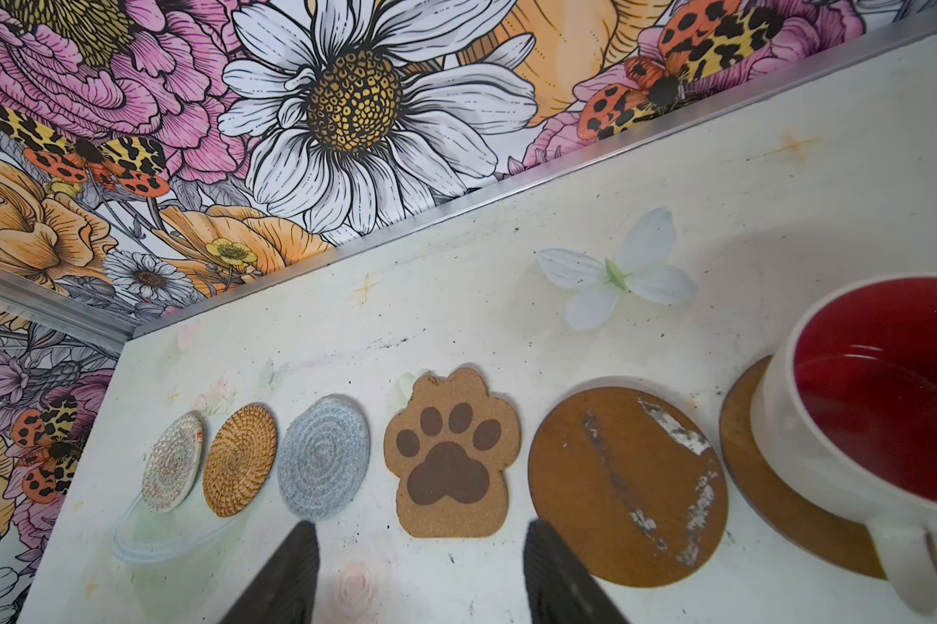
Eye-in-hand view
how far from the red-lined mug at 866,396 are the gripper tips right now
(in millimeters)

~258 mm

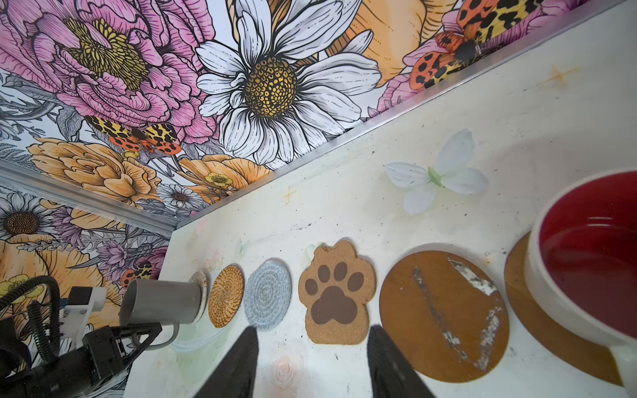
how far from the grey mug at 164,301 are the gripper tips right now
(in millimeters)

~444 mm

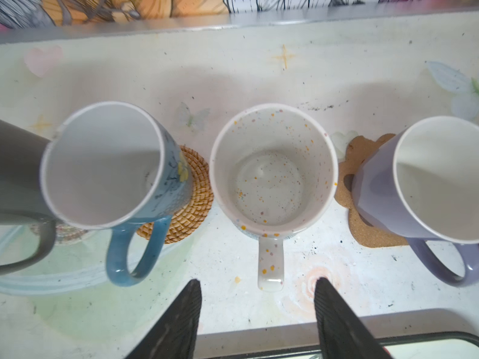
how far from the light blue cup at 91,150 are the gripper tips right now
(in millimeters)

~161 mm

